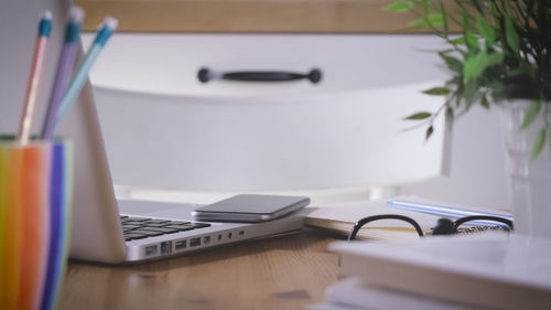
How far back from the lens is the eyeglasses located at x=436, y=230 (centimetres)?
It's 94.8 cm away.
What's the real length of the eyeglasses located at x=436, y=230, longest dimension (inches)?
About 5.5 in.
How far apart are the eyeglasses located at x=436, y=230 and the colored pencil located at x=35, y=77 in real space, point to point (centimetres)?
41.5 cm
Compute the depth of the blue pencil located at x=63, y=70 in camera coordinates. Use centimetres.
About 69.3 cm.
